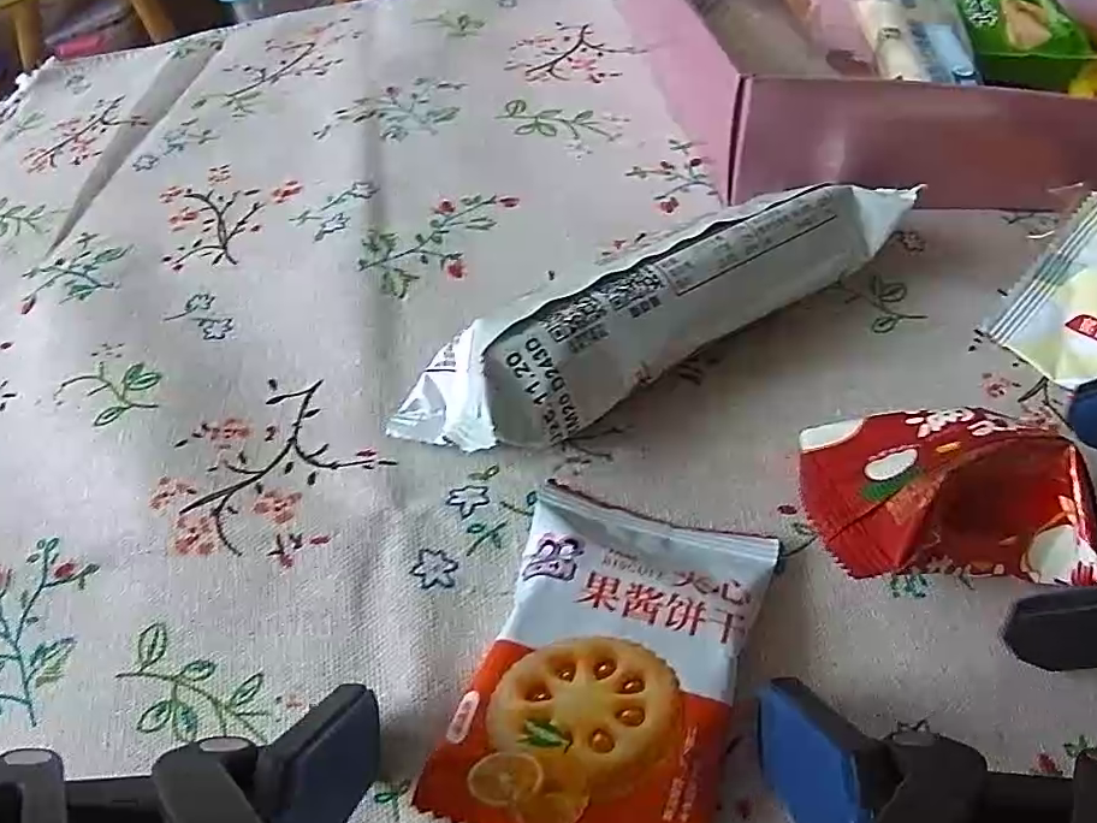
Prompt: With y growing downward, would a filter keeping objects whose y is greater than the y of the red packet seen at x=948, y=505 keep the long silver packet seen at x=659, y=313?
Response: No

Prompt: Would a person facing the camera need to reach to their right to get the pink box seen at x=996, y=138?
Response: No

Prompt: If the photo is cropped starting at the upper edge, would the red packet seen at x=948, y=505 be removed before the orange-and-white biscuit packet seen at x=599, y=710?
Response: Yes

Prompt: Suppose the robot picks up the orange-and-white biscuit packet seen at x=599, y=710, then the red packet seen at x=948, y=505. Which way does its hand move between the picks, left or right?
Response: Right

Prompt: To slip past the pink box seen at x=996, y=138 without contact, should the gripper travel along the right or left part of the frame?
Response: Left

